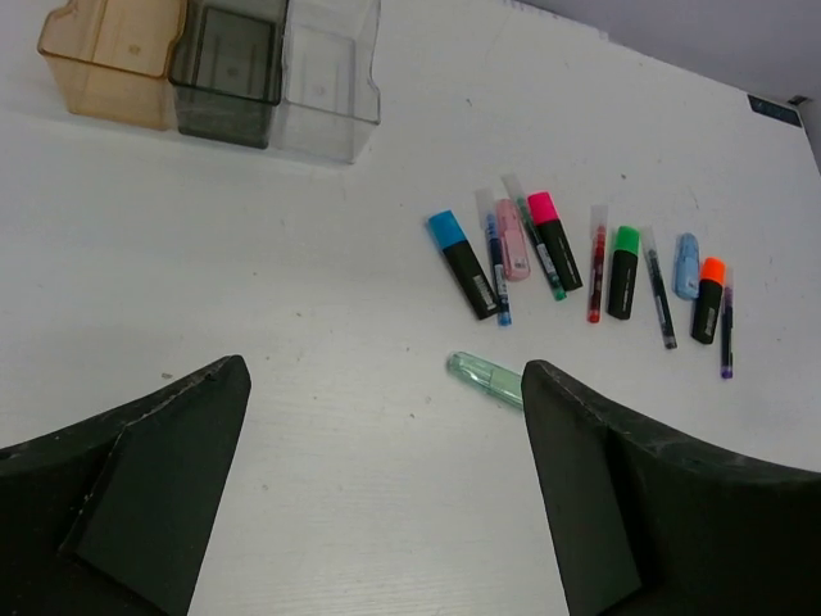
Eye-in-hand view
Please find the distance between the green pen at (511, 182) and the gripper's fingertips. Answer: Approximately 42.3 cm
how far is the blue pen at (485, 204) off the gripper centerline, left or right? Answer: 8.8 cm to the right
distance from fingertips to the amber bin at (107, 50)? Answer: Approximately 41.1 cm
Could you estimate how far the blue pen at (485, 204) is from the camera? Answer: Approximately 50.4 cm
